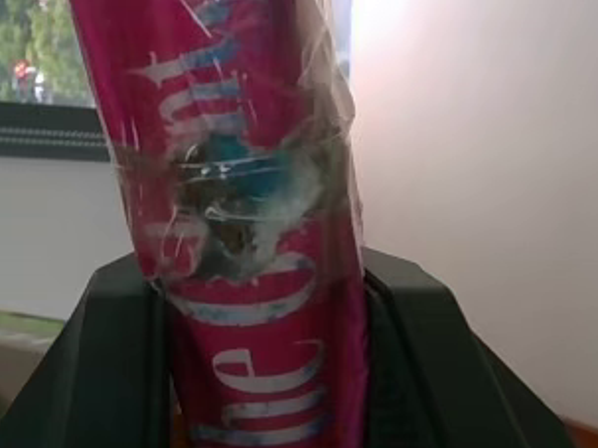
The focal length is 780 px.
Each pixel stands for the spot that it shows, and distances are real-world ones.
### Measure the spot at (x=137, y=328) to the spot at (x=443, y=372), straight line.
Best guess: 2.8 centimeters.

### How far does the camera sit from the spot at (x=72, y=433)?
It's 6.1 centimeters away.

### Let me check the distance from the spot at (x=283, y=77) to the spot at (x=373, y=352).
It's about 3.0 centimeters.

